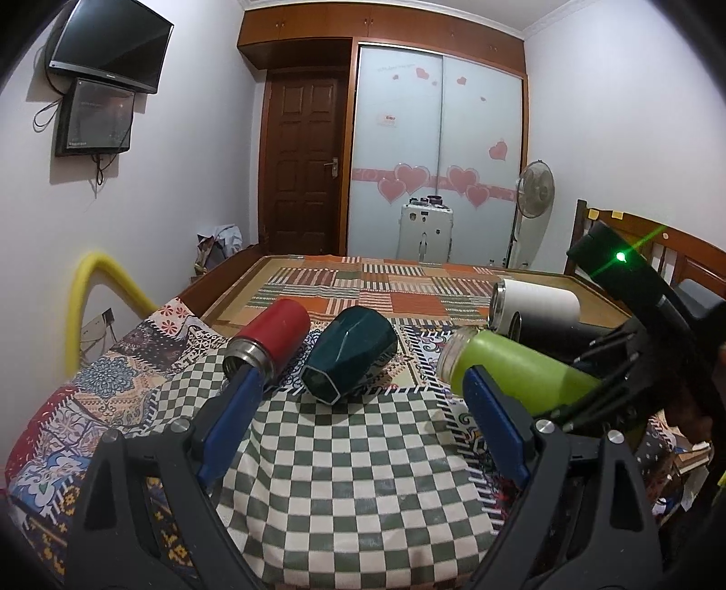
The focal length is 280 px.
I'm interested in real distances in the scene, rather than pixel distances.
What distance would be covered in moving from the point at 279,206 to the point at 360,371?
278.7 centimetres

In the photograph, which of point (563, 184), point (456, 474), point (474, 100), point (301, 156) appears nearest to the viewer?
point (456, 474)

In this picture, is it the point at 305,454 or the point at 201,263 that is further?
the point at 201,263

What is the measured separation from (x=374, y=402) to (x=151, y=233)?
1503 mm

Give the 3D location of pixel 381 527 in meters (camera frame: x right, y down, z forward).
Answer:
(0.012, 0.149, 0.130)

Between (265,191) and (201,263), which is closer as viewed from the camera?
(201,263)

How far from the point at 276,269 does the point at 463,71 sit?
2190 mm

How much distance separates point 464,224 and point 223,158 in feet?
6.853

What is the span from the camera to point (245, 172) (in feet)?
7.853

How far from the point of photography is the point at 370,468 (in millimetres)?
179

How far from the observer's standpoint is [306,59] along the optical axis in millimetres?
1939

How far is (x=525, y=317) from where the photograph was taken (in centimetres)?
30.1

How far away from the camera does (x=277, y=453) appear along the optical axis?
186 mm

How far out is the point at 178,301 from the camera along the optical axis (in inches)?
23.75

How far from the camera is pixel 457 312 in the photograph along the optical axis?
0.896 m

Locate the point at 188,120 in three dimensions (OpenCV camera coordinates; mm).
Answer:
(-1107, -1091, 1262)

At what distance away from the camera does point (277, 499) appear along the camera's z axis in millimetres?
145

